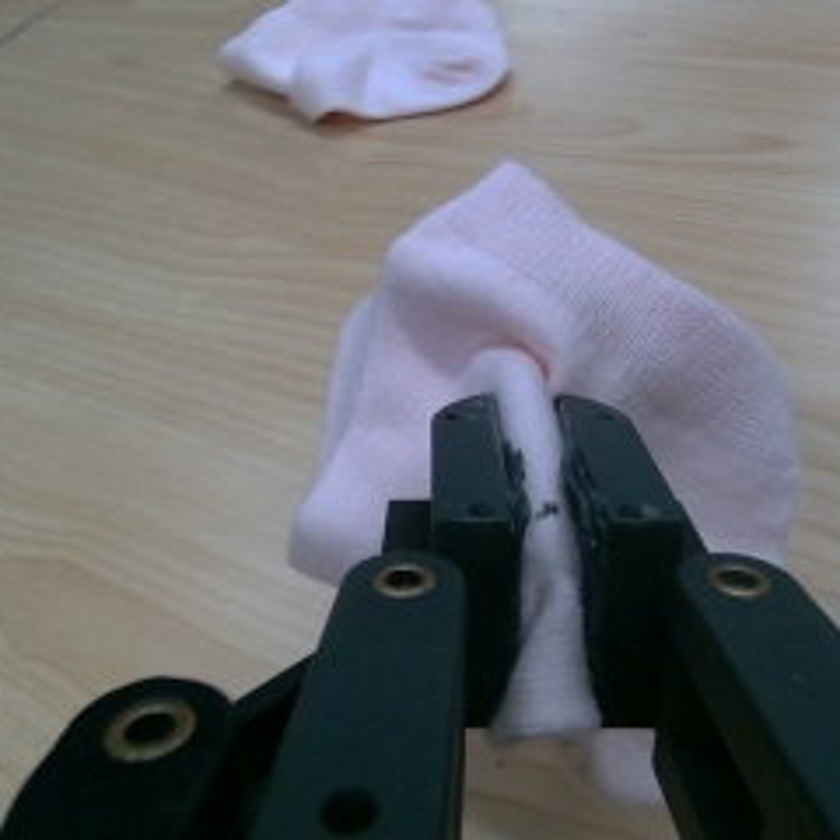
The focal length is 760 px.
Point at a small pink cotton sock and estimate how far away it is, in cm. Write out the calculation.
Location: (379, 61)
Endpoints: (222, 61), (505, 61)
Size in pixels = 505 - 222 = 283 px
Actual size ~ 11.9 cm
Distance from the camera = focal length * actual size / size in pixels = 760 * 11.9 / 283 = 32.0 cm
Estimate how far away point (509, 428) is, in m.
0.094
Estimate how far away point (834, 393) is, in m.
0.184
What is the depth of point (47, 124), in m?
0.332
